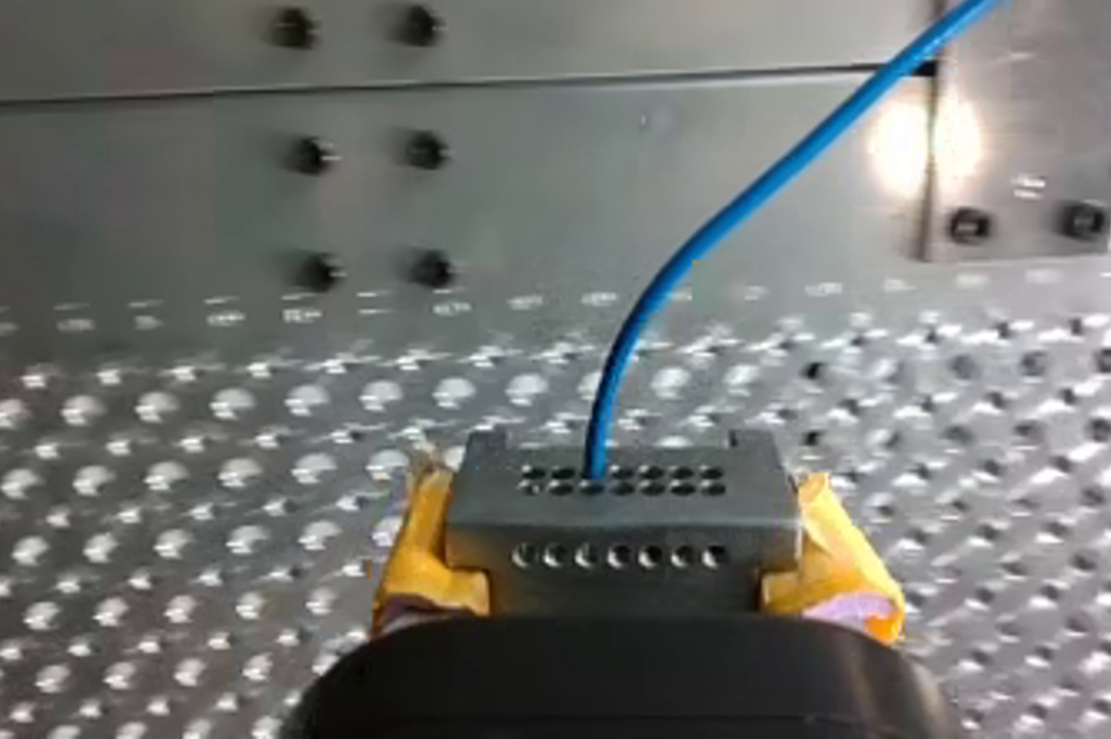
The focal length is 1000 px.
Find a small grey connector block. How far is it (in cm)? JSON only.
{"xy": [653, 540], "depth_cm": 11.6}
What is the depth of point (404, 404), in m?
0.275
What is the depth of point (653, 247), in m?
0.267
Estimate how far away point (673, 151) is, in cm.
26.0
